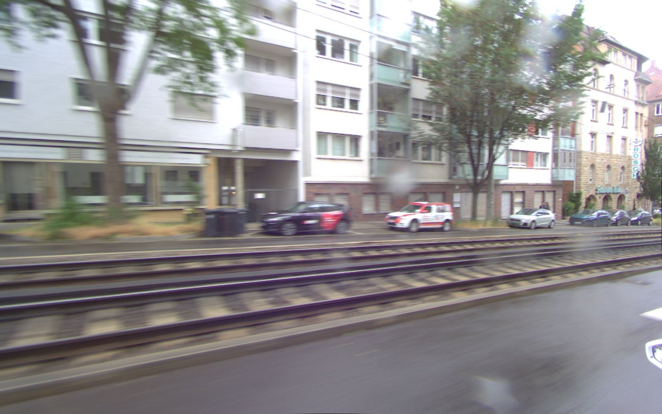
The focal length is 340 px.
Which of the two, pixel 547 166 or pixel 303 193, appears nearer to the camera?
pixel 303 193

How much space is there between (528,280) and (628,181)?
50031mm

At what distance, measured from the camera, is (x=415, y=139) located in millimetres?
21296

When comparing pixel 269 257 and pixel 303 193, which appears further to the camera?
pixel 303 193

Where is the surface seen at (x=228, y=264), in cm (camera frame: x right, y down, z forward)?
(-216, 110, 701)

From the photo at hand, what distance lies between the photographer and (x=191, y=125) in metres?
16.3

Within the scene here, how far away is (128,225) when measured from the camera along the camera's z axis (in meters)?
11.8

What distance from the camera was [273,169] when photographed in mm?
22057

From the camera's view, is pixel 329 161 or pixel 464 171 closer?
pixel 329 161

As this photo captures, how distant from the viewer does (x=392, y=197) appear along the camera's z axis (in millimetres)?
23381

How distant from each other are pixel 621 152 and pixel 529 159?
1967 centimetres

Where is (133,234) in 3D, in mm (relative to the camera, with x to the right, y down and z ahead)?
(-6766, 826, 11511)

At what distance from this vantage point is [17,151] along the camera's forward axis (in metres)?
13.3

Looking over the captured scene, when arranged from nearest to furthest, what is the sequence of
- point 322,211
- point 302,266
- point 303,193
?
point 302,266
point 322,211
point 303,193

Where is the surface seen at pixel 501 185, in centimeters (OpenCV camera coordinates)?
(1470, -201, 2963)

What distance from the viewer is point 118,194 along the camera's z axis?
1181 centimetres

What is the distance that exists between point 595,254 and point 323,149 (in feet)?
46.9

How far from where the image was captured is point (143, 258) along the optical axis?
7.55 metres

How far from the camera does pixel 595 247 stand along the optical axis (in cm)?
1246

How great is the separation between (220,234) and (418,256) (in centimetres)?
809

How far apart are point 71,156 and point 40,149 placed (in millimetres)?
1023

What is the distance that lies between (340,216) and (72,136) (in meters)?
11.7

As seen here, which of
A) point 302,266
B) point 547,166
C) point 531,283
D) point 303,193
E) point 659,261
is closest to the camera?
point 531,283
